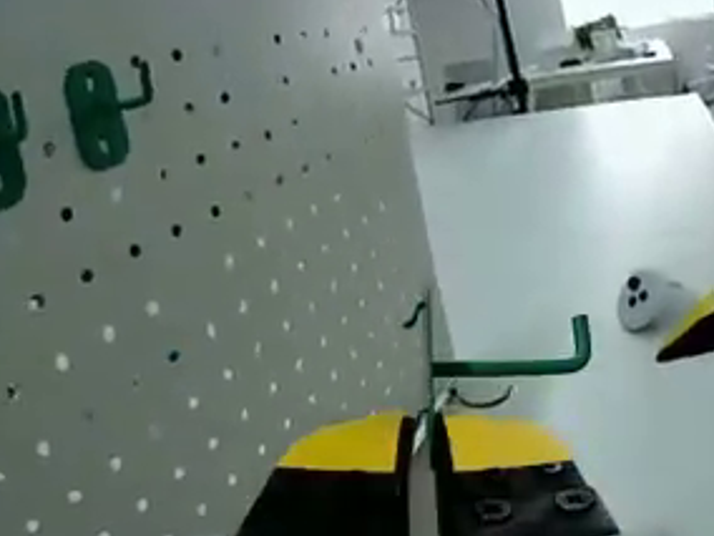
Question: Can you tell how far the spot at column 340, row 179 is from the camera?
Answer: 34.6 centimetres.

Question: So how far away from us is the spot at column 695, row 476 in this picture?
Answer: 30.6 centimetres.

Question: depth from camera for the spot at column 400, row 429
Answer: 10.4 centimetres.

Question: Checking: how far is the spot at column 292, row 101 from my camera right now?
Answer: 30.2 centimetres.

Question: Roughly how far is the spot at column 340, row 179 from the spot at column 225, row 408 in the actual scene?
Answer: 16.6 centimetres.

